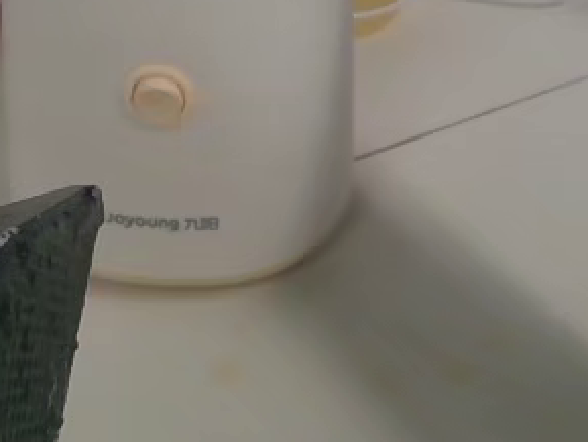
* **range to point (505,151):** 14.8 inches
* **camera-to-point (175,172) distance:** 10.3 inches
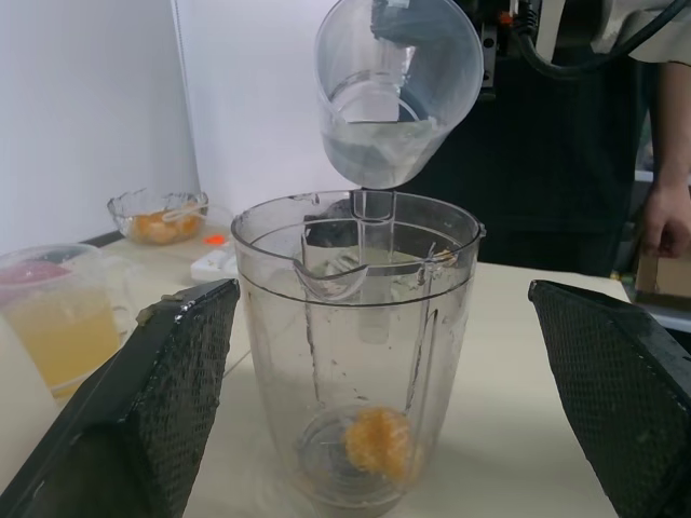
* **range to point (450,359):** 9.1 inches
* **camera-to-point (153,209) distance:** 29.0 inches
